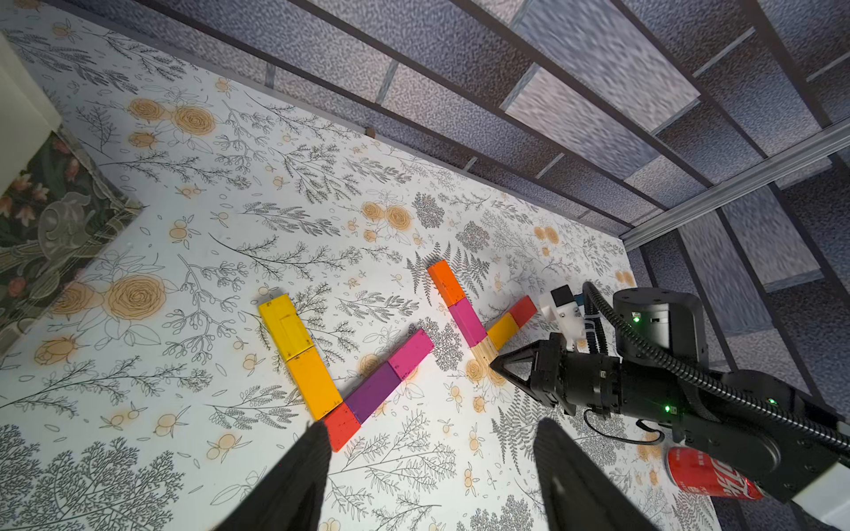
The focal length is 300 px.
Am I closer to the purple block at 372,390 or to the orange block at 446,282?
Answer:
purple block
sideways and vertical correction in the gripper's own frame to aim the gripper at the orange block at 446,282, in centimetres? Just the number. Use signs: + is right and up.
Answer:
(2.5, -12.6)
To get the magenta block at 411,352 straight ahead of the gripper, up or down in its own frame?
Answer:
down
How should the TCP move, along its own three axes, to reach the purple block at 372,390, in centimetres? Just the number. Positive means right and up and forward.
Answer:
(-6.0, -16.8, 16.4)
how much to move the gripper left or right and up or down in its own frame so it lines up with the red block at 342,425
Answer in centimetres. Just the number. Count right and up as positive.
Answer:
(-8.4, -17.4)
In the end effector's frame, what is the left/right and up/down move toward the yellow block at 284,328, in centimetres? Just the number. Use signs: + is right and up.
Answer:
(-14.4, -10.1)
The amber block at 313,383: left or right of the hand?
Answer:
left
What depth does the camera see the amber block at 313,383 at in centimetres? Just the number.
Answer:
29.1
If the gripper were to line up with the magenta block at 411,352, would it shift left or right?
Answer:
left
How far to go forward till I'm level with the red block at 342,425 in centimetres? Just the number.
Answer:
13.0
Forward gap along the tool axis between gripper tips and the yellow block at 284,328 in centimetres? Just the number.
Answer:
17.6
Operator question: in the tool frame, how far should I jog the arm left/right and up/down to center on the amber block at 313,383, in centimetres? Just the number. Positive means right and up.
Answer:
(-11.3, -14.1)
